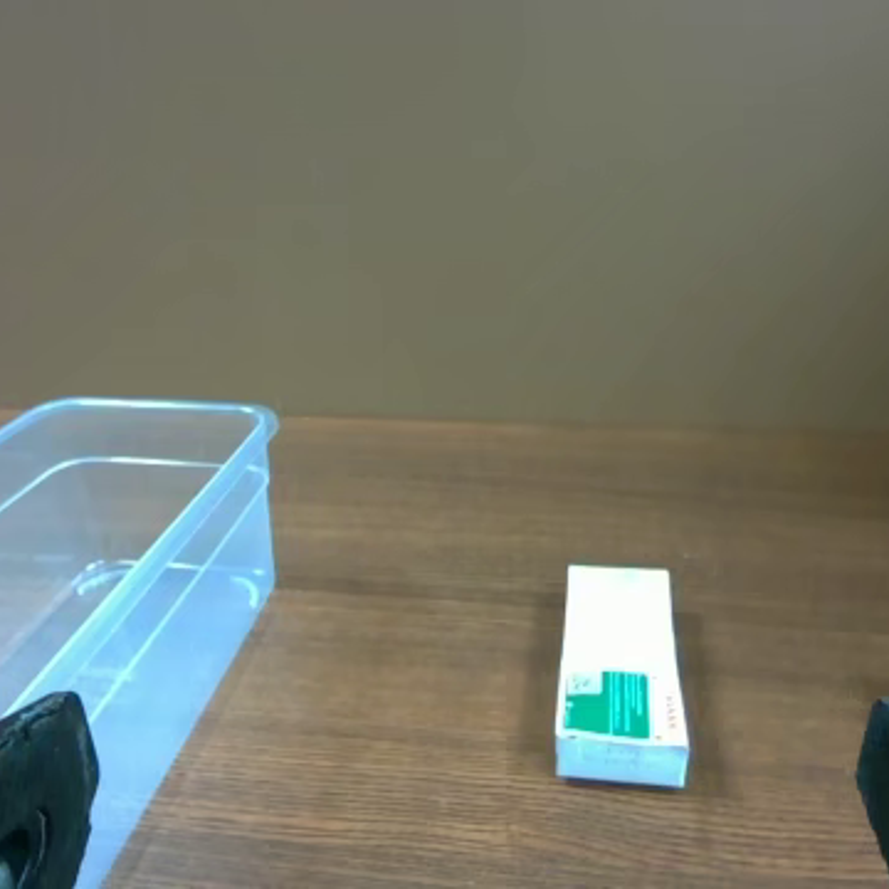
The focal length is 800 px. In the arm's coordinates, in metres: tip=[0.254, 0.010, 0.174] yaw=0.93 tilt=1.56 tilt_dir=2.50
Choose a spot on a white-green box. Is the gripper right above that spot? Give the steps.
White-green box: pixel (618, 690)
Spot straight below the gripper: below the picture
Gap right in the picture ~ 0.050 m
Gap up in the picture ~ 0.186 m
Picture right, in the arm's axes = (cos(yaw), sin(yaw)) = (cos(0.93), sin(0.93)) = (0.598, 0.802)
Picture up, in the arm's axes = (-sin(yaw), cos(yaw)) = (-0.802, 0.598)
Move = gap right * picture right + gap up * picture up = 0.050 * (0.598, 0.802) + 0.186 * (-0.802, 0.598) = (-0.119, 0.151) m
Target = tip + move = (0.254, 0.010) + (-0.119, 0.151) = (0.135, 0.161) m
Distance to move = sqrt((-0.119)**2 + 0.151**2) = 0.192 m
Lined up (within 0.02 m)? 0.192 >= 0.02, so no
